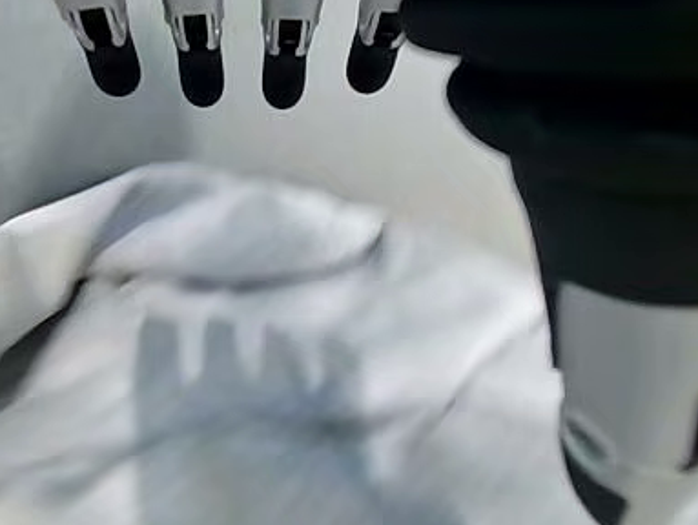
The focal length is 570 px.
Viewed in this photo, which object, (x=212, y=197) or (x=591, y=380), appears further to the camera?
(x=212, y=197)

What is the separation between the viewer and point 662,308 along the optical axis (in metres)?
0.07

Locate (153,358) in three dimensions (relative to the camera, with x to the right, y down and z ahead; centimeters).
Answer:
(-6.8, 3.3, 19.4)

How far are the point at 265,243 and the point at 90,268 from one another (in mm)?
93

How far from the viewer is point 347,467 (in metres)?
0.18

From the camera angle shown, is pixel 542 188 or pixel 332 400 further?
pixel 332 400

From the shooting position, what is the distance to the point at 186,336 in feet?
0.69

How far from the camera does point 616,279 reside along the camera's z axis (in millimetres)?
67

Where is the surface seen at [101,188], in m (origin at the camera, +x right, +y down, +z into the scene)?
(-0.110, -0.033, 0.241)

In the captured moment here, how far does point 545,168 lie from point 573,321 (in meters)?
0.02

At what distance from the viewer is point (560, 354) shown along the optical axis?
0.08m

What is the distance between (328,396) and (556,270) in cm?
15.0

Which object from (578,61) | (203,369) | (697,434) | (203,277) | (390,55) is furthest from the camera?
(203,277)

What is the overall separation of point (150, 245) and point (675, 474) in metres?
0.20

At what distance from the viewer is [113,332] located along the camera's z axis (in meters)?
0.20

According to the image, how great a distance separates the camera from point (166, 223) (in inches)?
10.01

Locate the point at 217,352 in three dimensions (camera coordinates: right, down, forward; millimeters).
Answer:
(-49, 34, 210)

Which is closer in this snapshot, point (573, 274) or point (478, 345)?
point (573, 274)

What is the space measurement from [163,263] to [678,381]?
200 millimetres

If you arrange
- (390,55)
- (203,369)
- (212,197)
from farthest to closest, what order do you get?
1. (212,197)
2. (203,369)
3. (390,55)

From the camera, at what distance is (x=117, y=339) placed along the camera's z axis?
0.19m

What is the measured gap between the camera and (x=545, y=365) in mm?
267
